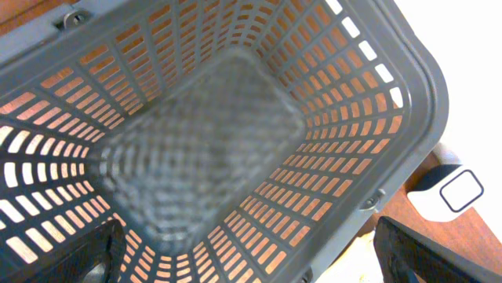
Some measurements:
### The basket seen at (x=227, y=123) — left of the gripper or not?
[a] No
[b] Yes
b

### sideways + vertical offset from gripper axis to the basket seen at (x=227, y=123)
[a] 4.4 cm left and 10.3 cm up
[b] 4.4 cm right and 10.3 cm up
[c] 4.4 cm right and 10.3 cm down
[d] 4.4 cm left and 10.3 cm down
d

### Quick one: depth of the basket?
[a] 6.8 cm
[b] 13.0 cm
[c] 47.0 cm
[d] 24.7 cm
c

